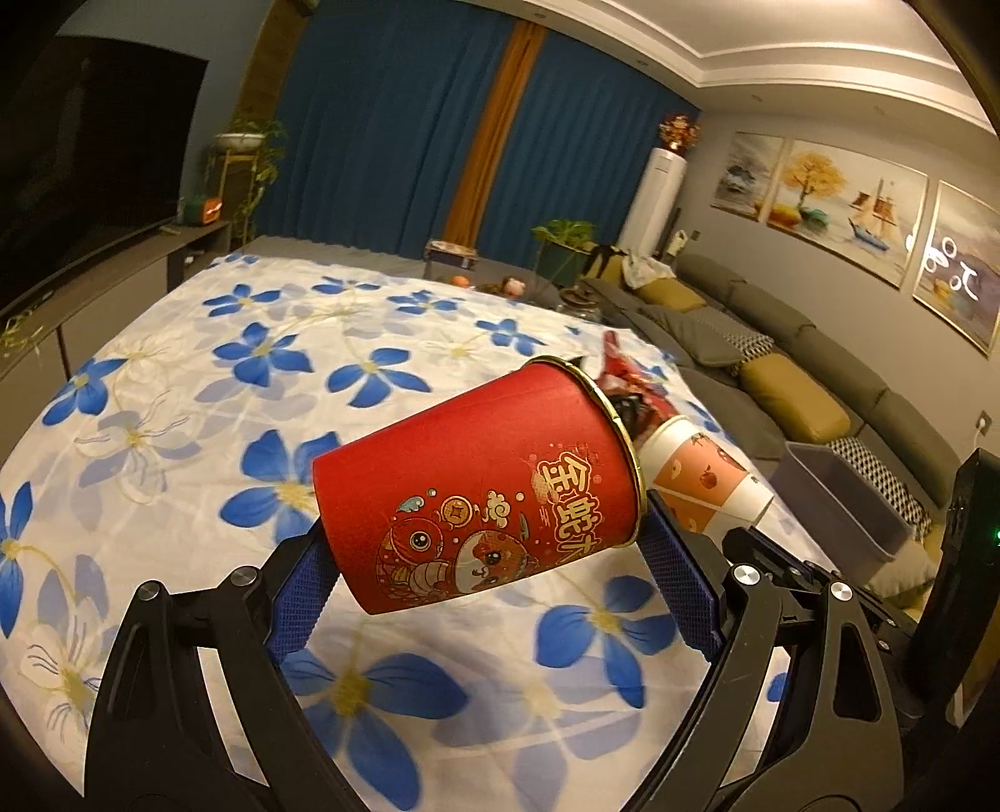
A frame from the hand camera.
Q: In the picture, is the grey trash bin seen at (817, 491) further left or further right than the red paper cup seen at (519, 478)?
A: right
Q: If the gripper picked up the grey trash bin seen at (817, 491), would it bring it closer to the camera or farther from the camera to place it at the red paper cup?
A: closer
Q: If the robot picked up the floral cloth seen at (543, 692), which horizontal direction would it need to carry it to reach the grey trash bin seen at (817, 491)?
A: right
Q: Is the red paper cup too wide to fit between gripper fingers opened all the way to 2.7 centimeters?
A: yes
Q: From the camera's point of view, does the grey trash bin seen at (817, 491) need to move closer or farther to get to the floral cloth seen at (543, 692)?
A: closer
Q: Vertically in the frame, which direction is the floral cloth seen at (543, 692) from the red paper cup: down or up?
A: down
